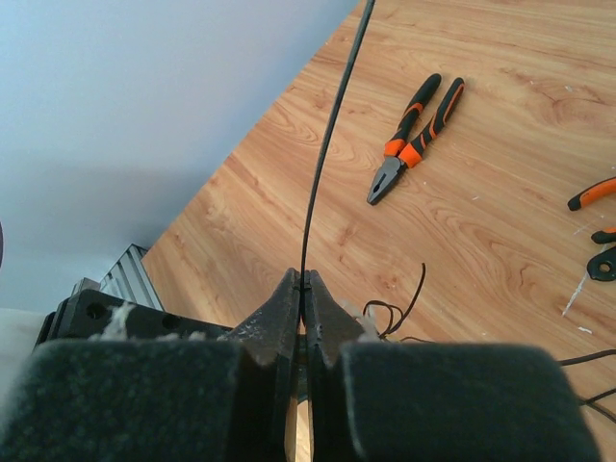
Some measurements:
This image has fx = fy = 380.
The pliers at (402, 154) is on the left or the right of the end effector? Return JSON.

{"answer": "right"}

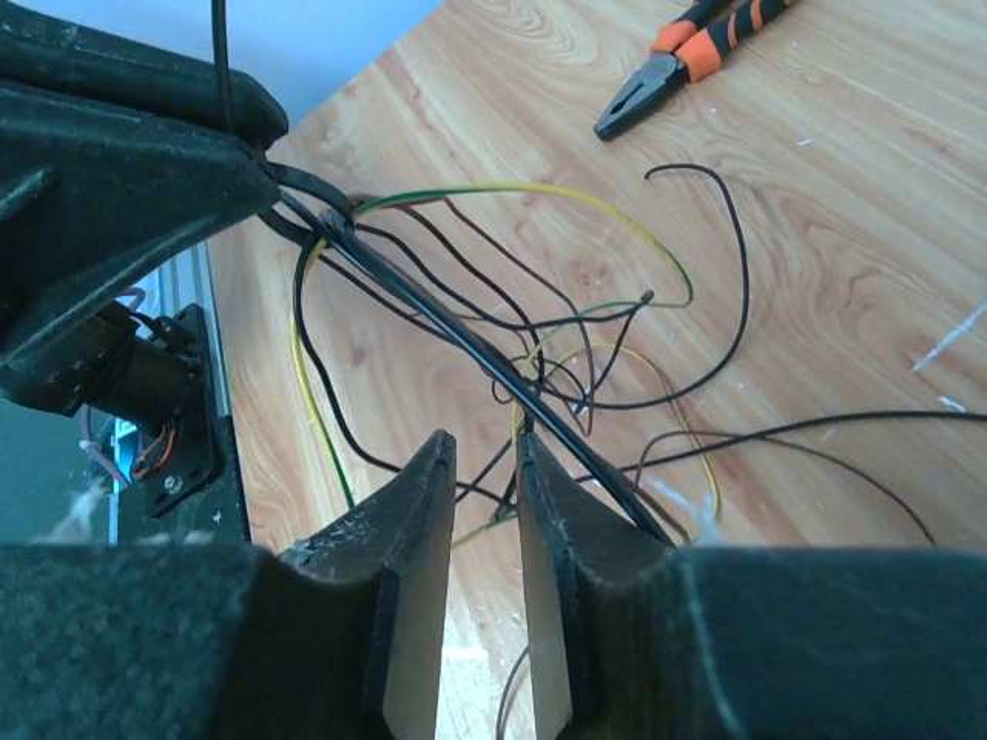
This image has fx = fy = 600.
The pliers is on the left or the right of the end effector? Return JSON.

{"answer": "right"}

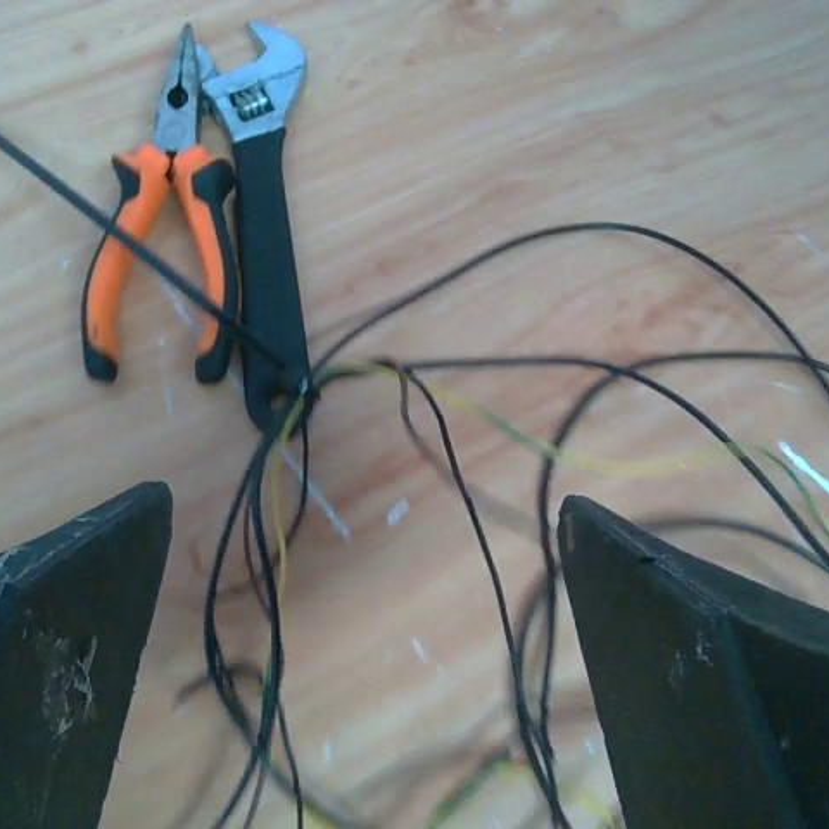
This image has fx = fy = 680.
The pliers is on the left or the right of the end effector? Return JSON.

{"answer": "left"}

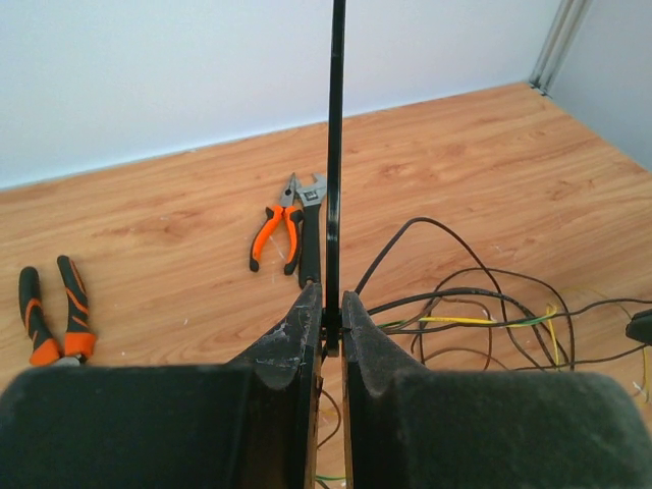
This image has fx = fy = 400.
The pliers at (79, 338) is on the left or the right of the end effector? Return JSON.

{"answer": "left"}

